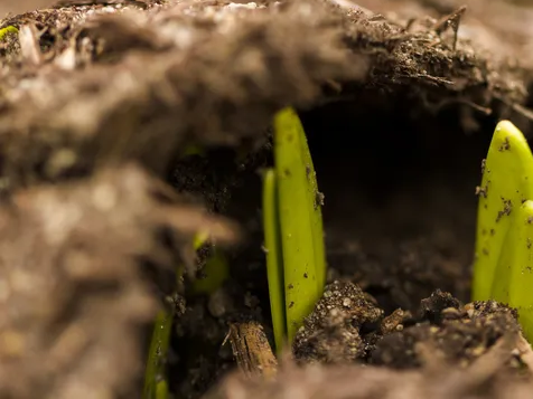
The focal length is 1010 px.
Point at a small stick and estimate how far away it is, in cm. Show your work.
Pixel: (252, 350)
Edges: (237, 323), (268, 377)
Size in pixels = sqrt((268 - 237)^2 + (377 - 323)^2) = 62 px
Actual size ≈ 1.0 cm
Depth = focal length * actual size / size in pixels = 1010 * 1.0 / 62 = 16.3 cm
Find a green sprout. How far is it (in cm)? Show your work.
Pixel: (291, 230)
Edges: (289, 107), (291, 340)
Size in pixels = sqrt((291 - 289)^2 + (340 - 107)^2) = 233 px
Actual size ≈ 3.7 cm
Depth = focal length * actual size / size in pixels = 1010 * 3.7 / 233 = 16.0 cm
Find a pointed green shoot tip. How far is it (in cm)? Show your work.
Pixel: (505, 212)
Edges: (505, 121), (523, 329)
Size in pixels = sqrt((523 - 505)^2 + (329 - 121)^2) = 209 px
Actual size ≈ 3.4 cm
Depth = focal length * actual size / size in pixels = 1010 * 3.4 / 209 = 16.4 cm
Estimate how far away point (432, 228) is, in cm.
24.0
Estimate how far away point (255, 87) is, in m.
0.136
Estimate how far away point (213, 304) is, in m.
0.180
